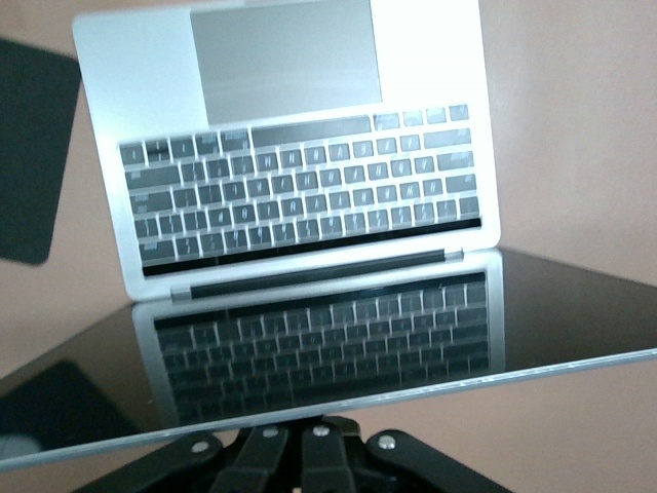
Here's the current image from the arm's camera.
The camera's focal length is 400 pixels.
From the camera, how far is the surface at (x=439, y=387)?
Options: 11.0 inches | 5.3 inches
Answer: 5.3 inches
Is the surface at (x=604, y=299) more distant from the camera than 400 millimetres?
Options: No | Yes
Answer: No
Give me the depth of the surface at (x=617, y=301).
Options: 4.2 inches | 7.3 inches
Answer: 7.3 inches
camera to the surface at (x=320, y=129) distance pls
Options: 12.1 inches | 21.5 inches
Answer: 12.1 inches
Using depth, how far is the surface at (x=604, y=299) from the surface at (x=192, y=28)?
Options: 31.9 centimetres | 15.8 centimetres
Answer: 31.9 centimetres
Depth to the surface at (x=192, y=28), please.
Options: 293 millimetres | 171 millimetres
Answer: 293 millimetres
